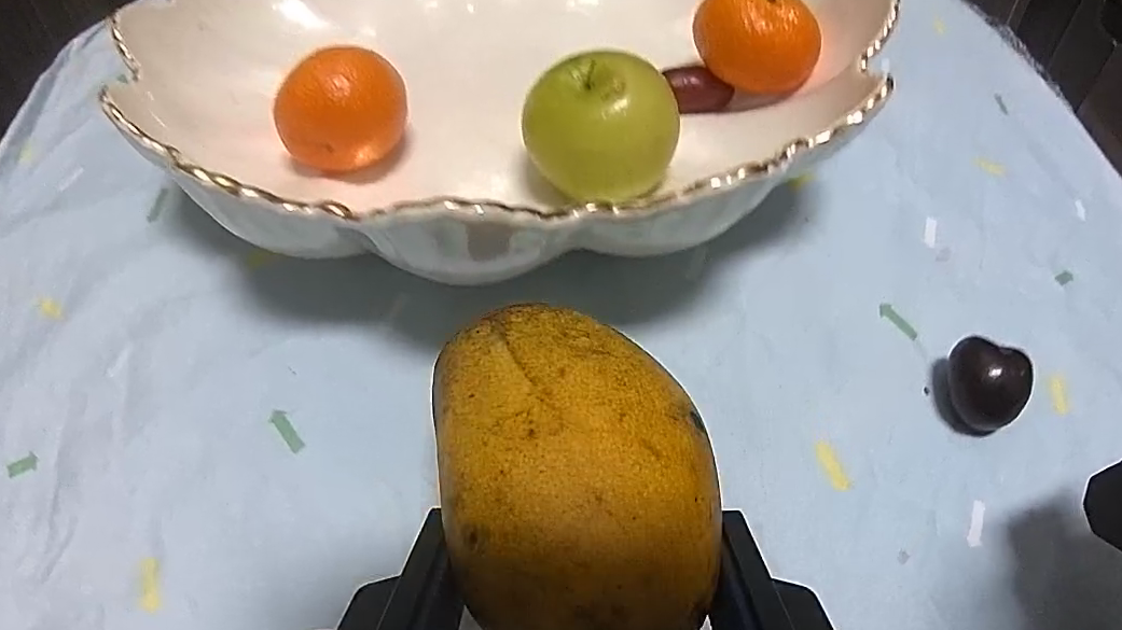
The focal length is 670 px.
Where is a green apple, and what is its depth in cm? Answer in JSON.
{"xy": [600, 124], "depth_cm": 18.0}
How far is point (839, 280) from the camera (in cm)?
20.8
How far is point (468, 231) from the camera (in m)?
0.132
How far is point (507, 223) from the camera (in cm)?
13.1
